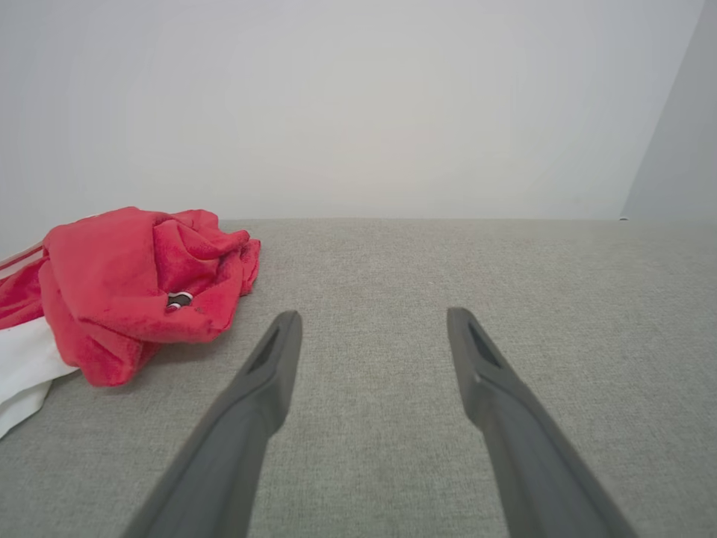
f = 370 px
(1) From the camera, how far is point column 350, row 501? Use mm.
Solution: 176 mm.
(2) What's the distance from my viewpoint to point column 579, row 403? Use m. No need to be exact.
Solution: 0.21 m.
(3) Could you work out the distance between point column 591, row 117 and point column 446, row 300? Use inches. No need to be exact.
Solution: 20 in.
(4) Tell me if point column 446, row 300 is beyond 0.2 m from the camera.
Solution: Yes.
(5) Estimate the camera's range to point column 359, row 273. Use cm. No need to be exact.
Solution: 32 cm.
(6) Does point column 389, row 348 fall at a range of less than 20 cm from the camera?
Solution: No.
